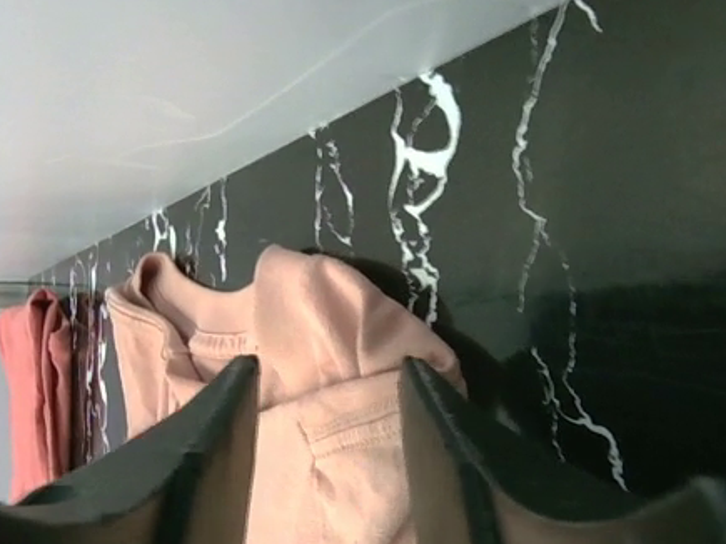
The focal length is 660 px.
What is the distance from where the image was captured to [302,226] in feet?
0.73

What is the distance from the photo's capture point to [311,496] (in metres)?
0.19

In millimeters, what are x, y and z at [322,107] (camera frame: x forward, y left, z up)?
(197, 12, 49)

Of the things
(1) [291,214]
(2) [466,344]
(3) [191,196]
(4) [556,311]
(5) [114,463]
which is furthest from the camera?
(3) [191,196]

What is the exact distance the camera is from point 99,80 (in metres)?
0.17

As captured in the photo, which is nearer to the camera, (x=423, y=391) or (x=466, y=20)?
(x=423, y=391)

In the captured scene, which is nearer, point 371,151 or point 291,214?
point 371,151

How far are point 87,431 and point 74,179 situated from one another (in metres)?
0.27

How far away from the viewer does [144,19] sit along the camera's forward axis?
14.0 cm

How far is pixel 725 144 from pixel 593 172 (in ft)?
0.08

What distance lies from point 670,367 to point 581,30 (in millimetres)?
68

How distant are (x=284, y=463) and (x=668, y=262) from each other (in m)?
0.13

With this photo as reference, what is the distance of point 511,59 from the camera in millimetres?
148

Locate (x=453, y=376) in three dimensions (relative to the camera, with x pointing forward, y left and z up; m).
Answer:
(0.154, -0.021, -0.025)

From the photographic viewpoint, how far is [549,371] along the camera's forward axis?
0.14m

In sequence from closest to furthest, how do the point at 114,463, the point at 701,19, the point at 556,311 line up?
the point at 114,463
the point at 701,19
the point at 556,311

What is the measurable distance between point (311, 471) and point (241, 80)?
11.2cm

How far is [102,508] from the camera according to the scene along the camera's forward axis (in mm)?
67

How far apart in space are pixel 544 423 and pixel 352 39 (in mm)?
96

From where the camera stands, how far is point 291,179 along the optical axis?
0.755 ft

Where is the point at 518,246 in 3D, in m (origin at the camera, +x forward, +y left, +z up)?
(0.144, -0.034, 0.006)

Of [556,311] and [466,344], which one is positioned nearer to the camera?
[556,311]

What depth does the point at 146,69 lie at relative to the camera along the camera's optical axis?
0.17m
